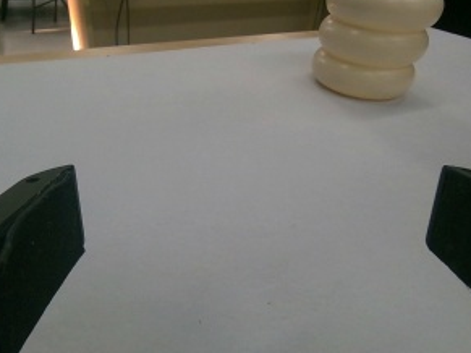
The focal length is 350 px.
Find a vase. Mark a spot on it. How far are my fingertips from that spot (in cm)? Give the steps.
Where the fingertips would meet: pixel (248, 177), depth ≈ 11.2 cm
Vase: pixel (384, 10), depth ≈ 29.9 cm
Ahead = object depth - fingertip depth = 29.9 - 11.2 = 18.7 cm
Right of the fingertips ≈ 13.4 cm
Down from the fingertips ≈ -14.0 cm
Straight-line distance = √(ahead² + right² + down²) = √(18.7² + 13.4² + (-14.0)²) = 26.9 cm
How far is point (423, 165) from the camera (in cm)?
26.0
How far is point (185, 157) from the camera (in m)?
0.249
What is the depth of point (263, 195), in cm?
22.0
